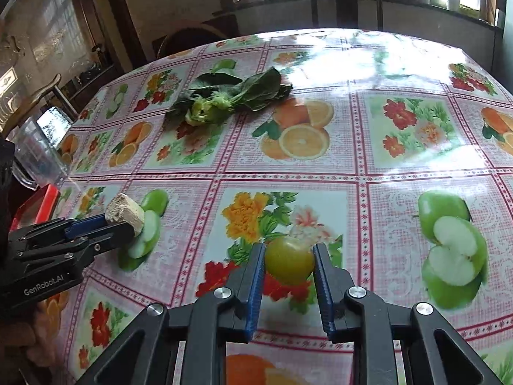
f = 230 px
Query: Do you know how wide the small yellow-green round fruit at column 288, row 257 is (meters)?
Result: approximately 0.026 m
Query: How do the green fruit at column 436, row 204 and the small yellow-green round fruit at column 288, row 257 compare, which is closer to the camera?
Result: the small yellow-green round fruit
